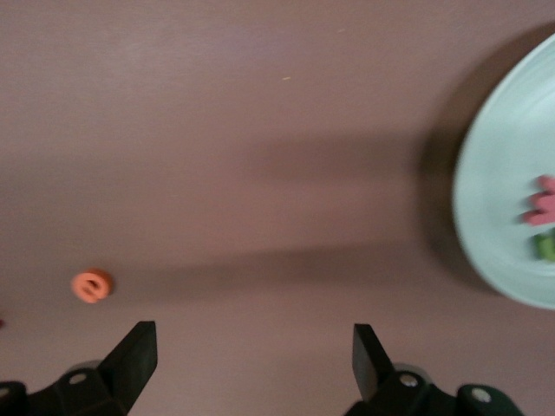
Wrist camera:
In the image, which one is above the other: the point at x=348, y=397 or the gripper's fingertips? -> The gripper's fingertips
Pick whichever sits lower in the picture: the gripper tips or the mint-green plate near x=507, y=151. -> The gripper tips
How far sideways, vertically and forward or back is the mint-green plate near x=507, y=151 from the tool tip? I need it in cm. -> Right by 16.5cm, up by 9.1cm and forward by 6.9cm
